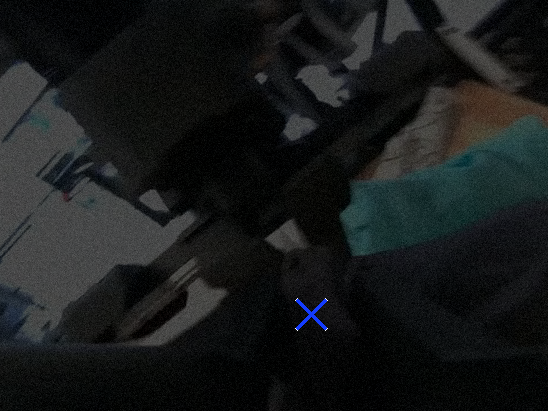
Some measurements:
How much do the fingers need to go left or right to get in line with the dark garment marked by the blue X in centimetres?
Seen from the wrist camera, the dark garment marked by the blue X is offset from the fingertips by 0.3 centimetres left.
